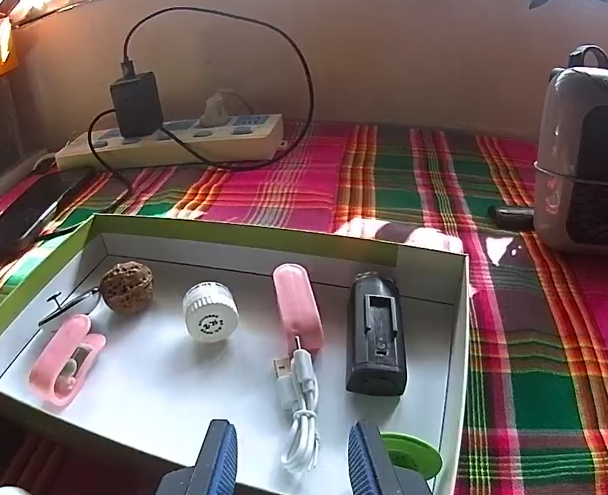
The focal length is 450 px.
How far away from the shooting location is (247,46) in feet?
1.602

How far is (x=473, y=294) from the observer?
253mm

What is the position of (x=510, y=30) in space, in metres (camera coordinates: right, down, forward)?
(0.227, -0.250, 0.422)

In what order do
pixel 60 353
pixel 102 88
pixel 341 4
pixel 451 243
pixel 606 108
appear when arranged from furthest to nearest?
pixel 102 88 > pixel 341 4 > pixel 451 243 > pixel 606 108 > pixel 60 353

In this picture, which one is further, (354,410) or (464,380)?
(354,410)

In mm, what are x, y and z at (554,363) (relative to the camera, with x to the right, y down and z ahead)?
(133, 56, 205)

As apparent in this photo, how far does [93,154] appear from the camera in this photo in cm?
44.6

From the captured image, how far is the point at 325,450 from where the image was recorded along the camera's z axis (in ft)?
0.569

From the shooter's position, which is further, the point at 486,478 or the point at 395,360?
the point at 395,360

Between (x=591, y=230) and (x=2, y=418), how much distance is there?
0.381 meters

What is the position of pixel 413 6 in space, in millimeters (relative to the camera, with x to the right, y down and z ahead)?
(120, -268, 433)

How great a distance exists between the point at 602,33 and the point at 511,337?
41.8 centimetres

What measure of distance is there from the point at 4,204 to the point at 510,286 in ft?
1.640

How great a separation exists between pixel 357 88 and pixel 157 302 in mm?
357

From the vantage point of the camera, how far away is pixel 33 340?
23.2 centimetres

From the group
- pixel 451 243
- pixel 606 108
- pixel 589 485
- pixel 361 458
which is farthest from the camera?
pixel 451 243

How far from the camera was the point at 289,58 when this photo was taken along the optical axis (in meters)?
0.490

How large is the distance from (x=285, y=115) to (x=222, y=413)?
1.343 ft

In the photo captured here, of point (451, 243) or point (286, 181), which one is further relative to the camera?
point (286, 181)

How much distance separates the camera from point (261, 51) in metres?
0.489

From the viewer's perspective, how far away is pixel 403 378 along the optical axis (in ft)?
0.607

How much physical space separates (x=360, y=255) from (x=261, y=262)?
61mm

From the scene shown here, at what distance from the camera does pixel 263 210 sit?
0.347 m
